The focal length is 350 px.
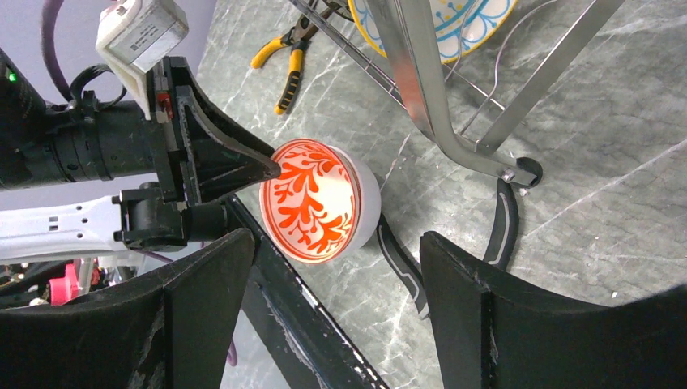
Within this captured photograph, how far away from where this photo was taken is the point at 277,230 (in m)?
0.351

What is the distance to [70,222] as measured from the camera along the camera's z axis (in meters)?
0.409

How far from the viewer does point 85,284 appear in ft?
3.879

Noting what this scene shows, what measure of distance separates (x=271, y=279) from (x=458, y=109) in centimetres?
32.2

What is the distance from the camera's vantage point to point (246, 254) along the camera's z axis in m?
0.142

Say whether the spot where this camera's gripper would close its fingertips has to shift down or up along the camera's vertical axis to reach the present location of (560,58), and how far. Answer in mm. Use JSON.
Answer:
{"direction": "up", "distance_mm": 92}

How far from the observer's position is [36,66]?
54.3 centimetres

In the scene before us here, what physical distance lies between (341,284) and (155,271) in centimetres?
30.4

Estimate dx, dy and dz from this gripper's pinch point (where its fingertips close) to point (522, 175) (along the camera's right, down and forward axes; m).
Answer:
(0.123, -0.030, 0.089)

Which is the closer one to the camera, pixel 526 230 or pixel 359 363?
pixel 526 230

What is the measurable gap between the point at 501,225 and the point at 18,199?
78.7 cm

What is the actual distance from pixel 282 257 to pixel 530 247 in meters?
0.305

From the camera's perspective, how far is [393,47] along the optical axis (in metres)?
0.114

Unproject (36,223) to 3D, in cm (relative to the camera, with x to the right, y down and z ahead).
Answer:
(-36.0, 3.5, 39.9)

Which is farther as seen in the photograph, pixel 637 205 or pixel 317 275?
pixel 317 275

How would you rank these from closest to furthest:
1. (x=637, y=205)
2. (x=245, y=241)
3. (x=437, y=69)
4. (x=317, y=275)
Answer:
1. (x=437, y=69)
2. (x=245, y=241)
3. (x=637, y=205)
4. (x=317, y=275)

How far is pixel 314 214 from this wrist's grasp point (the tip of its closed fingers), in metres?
0.224

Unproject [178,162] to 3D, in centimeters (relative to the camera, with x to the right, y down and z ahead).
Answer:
(-12.8, -2.3, 26.2)

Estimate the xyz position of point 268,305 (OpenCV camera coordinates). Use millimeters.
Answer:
(-109, 151, 471)

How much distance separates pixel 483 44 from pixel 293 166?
205mm

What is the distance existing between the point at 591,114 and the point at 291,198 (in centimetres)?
26.8

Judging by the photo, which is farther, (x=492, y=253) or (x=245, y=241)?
(x=492, y=253)

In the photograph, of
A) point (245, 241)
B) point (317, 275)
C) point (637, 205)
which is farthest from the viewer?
point (317, 275)

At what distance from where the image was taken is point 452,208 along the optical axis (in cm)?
30.2

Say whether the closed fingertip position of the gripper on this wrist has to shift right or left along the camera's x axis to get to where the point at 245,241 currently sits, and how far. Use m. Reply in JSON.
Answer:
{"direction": "left", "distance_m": 0.036}

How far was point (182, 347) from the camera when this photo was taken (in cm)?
8.8

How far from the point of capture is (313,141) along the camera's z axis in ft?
1.031
